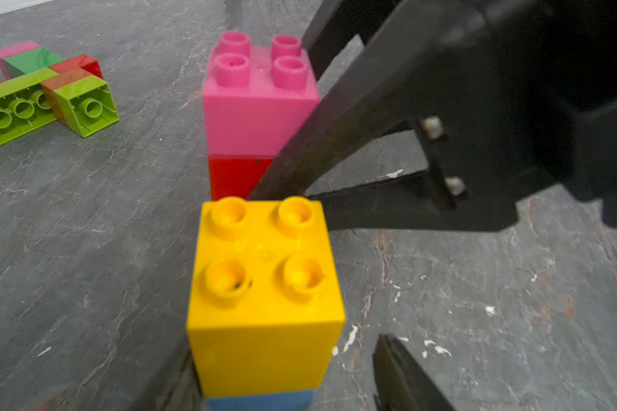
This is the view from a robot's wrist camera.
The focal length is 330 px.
Measuring distance in pixels from the image's bottom edge, which of the yellow brick near (x=266, y=322) or the blue brick near (x=295, y=403) is farther? the yellow brick
Moving straight from the camera at a steady speed, which of the blue brick near (x=295, y=403) or the yellow brick near (x=266, y=322) would be reached sooner? the yellow brick
